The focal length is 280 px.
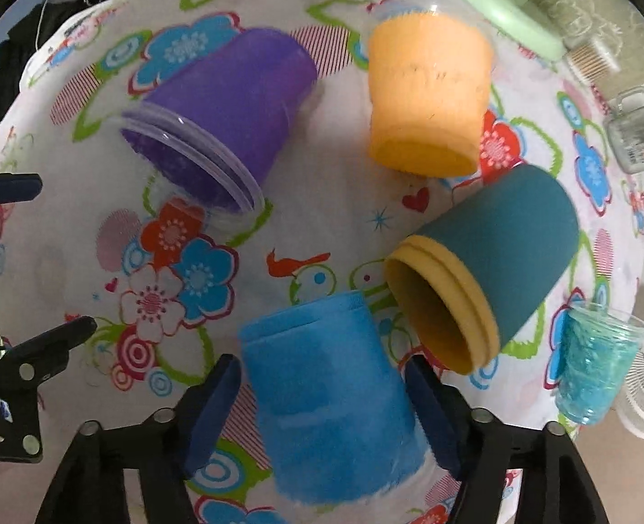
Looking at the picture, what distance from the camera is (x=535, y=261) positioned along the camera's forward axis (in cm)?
9.3

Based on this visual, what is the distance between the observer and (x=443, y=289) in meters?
0.089

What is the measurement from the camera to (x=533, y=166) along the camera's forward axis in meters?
0.114

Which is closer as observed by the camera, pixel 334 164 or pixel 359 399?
pixel 359 399

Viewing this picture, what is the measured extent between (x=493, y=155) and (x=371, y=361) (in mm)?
160

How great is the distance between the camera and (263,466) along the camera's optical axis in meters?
0.129

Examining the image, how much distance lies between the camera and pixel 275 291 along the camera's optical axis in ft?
0.446

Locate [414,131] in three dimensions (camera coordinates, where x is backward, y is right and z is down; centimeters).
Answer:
(-10.1, 3.7, -5.4)

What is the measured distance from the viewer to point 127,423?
0.399 ft

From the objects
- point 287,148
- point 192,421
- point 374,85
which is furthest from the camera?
point 287,148

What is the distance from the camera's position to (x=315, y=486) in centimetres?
6.8

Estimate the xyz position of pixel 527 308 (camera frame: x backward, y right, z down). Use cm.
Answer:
(-9.4, 8.7, 1.7)

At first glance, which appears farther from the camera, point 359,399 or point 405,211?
point 405,211

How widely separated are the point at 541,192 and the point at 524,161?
3.15 inches

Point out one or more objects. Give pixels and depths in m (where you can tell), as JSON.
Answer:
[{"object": "blue cup", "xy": [324, 403], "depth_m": 0.079}, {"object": "orange cup", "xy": [429, 94], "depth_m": 0.095}, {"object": "clear jar", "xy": [642, 131]}, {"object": "turquoise glittery cup", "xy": [597, 362]}, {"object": "purple cup", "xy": [220, 126], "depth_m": 0.075}]

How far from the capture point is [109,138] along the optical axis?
0.431ft

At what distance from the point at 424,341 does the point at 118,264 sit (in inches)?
6.86

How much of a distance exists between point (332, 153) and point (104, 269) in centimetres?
14.6
